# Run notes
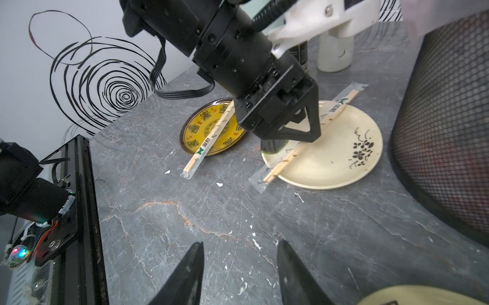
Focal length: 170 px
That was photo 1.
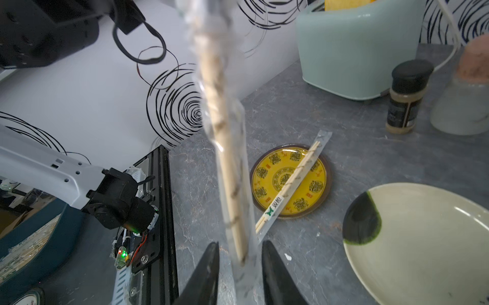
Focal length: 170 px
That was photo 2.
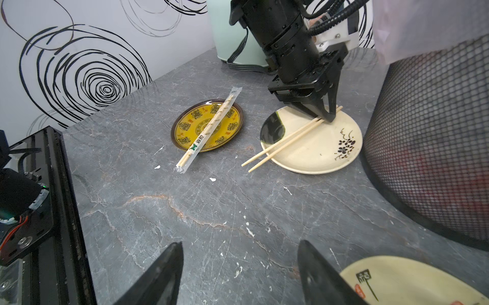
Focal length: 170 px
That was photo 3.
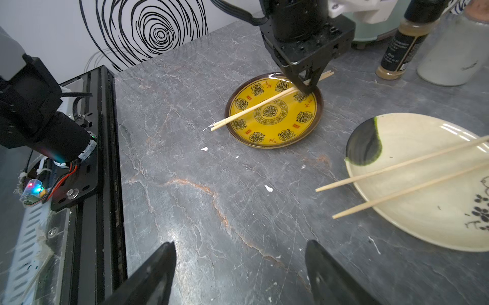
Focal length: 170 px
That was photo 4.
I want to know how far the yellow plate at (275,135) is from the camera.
around 0.256 metres
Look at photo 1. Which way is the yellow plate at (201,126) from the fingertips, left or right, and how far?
left: 0.085 metres
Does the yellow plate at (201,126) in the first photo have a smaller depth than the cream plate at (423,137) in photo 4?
no
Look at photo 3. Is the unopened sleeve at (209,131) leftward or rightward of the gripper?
left
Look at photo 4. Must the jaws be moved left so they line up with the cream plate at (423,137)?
no
